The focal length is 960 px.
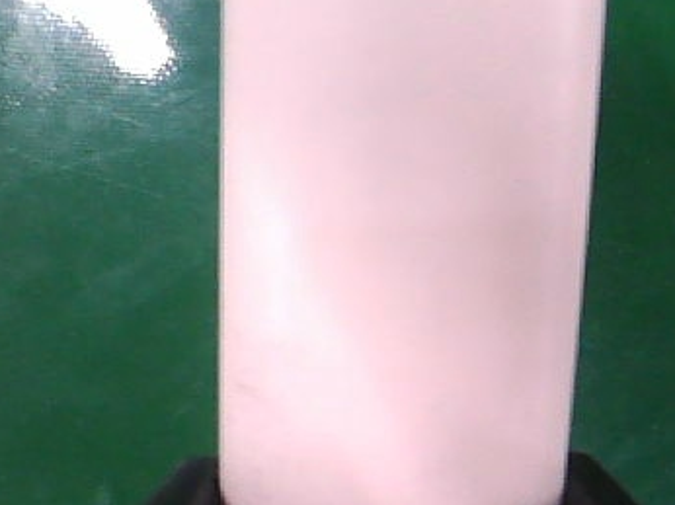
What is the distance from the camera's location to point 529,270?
100mm

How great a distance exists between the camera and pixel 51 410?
0.23 metres

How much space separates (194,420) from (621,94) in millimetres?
122

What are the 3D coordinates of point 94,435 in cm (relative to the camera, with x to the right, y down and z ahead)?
(-5.7, 4.4, 23.1)

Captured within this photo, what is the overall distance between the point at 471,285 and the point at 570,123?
0.02 metres

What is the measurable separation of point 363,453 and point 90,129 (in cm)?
13.6

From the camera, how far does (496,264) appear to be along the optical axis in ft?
0.32

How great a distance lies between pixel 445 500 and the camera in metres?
0.10

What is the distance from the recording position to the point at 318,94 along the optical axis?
9.7 cm

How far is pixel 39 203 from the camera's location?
219 mm

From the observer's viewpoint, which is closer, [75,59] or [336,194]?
[336,194]

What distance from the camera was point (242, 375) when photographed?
106mm

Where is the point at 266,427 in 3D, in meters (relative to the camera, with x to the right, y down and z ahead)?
(-0.008, 0.019, 0.104)

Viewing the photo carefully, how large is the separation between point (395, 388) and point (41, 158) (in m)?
0.14

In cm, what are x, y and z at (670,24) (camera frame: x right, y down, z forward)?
(7.0, -4.8, 20.4)

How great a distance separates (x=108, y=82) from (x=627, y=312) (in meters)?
0.13

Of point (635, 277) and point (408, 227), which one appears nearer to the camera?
point (408, 227)

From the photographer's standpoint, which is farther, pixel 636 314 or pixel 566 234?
pixel 636 314

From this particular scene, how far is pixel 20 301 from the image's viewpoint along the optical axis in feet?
0.74

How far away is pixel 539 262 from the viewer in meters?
0.10
